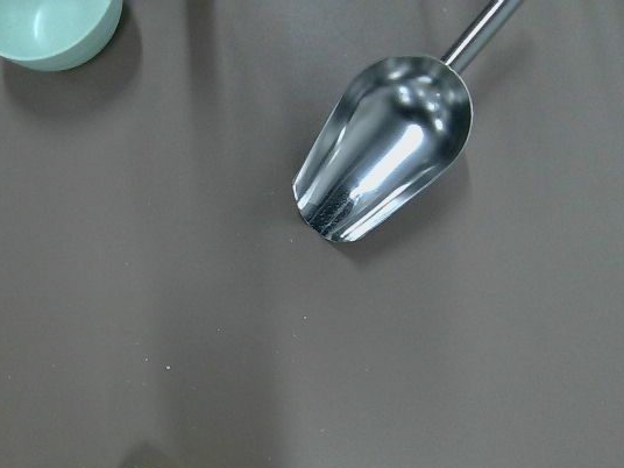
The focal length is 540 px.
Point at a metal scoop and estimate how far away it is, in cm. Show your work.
Location: (397, 128)
Endpoints: (370, 67), (458, 155)
Apparent size = √((458 - 370)² + (155 - 67)²) = 124 px
True size ≈ 9.4 cm
Depth = focal length · true size / apparent size = 540 · 9.4 / 124 = 40.9 cm
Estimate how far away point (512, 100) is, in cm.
42.6
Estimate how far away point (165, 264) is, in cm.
45.4
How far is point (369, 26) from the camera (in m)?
0.453
